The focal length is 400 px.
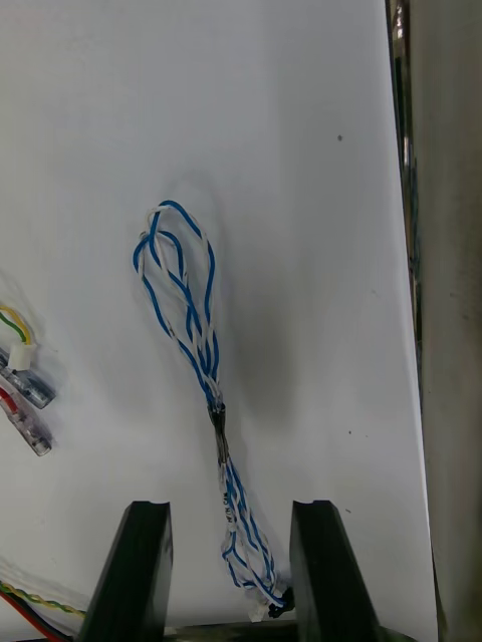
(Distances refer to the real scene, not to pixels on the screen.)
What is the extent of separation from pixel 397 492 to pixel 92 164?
5.13 inches

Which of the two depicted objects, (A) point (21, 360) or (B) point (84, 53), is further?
(A) point (21, 360)

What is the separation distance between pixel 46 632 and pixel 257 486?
0.128 metres

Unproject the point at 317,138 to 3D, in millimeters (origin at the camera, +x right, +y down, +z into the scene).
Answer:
(19, -41, 88)

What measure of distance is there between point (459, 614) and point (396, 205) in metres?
0.137

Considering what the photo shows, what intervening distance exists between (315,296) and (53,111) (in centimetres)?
7.6

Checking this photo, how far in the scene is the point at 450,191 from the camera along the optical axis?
3.25 inches

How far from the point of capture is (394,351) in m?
0.107

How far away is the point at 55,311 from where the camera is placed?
111 millimetres

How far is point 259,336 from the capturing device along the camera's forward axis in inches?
4.27

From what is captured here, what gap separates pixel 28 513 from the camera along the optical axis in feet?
0.479

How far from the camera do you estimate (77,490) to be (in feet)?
0.454

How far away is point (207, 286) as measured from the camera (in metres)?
0.103

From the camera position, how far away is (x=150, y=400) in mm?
120

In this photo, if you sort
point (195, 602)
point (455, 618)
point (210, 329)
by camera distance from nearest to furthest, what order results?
point (210, 329) < point (455, 618) < point (195, 602)

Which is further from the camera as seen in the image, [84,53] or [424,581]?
[424,581]

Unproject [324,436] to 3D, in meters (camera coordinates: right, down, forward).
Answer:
(0.028, 0.035, 0.120)

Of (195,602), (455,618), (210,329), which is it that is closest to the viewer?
(210,329)

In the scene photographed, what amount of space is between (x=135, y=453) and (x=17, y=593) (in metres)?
0.101

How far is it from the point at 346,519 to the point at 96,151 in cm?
13.4

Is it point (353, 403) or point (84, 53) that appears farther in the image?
point (353, 403)

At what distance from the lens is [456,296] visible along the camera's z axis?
0.296 feet

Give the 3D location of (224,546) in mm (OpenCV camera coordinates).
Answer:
(-3, 82, 143)
